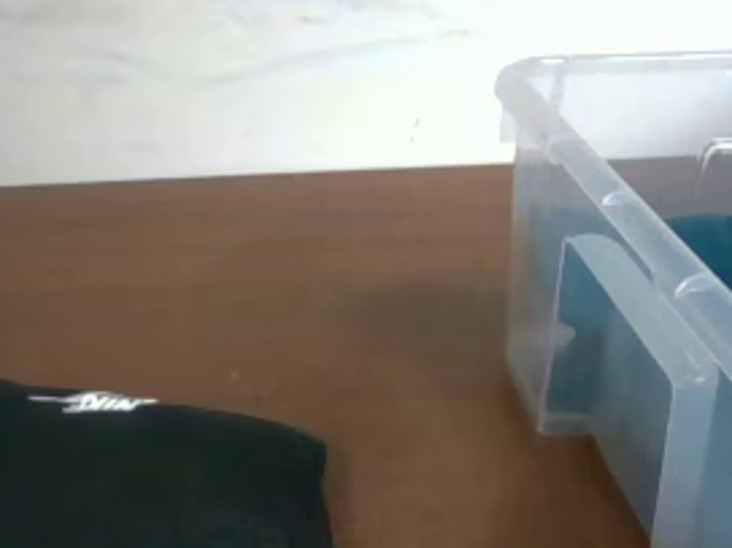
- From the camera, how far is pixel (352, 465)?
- approximately 37.0 cm
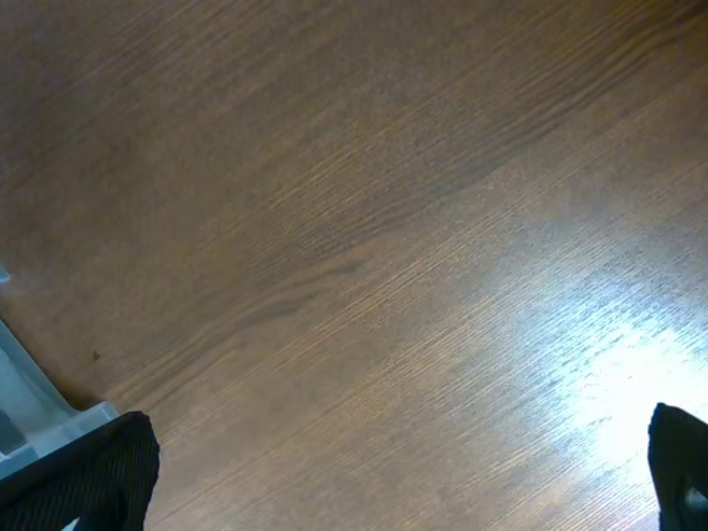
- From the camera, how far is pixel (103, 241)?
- approximately 33.0 cm
